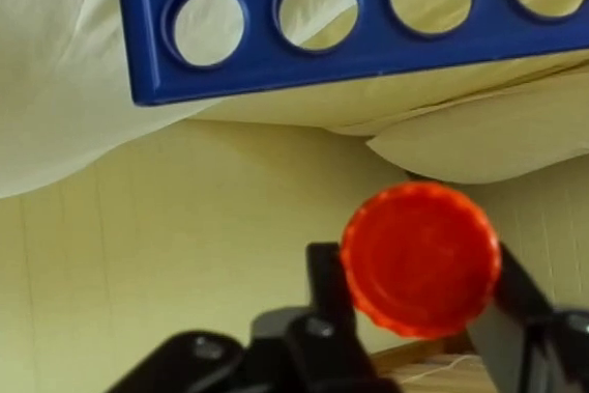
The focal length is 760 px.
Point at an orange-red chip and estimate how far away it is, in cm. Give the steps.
Location: (420, 250)
Endpoints: (397, 185), (447, 335)
Apparent size = √((447 − 397)² + (335 − 185)²) = 158 px
True size ≈ 3.1 cm
Distance from the camera = focal length × true size ÷ apparent size = 760 × 3.1 ÷ 158 = 14.9 cm
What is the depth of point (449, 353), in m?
2.09
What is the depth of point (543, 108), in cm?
150.4
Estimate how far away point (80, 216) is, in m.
1.52
